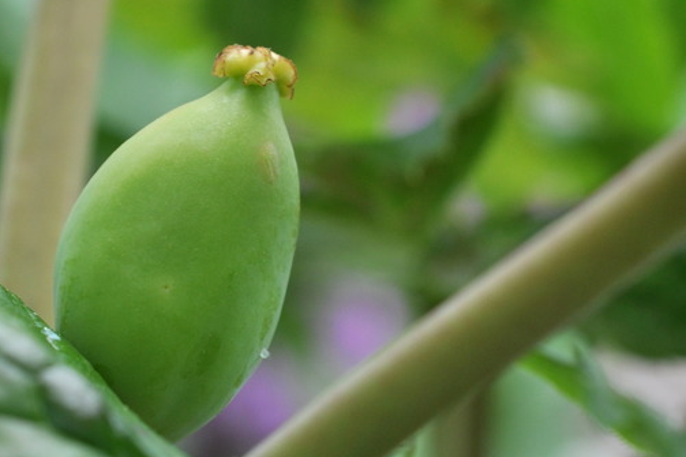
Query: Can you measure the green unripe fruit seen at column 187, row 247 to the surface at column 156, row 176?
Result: 0.9 centimeters
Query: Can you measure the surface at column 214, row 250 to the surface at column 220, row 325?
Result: 0.9 centimeters
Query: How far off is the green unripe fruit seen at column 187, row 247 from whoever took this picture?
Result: 25.2 centimeters
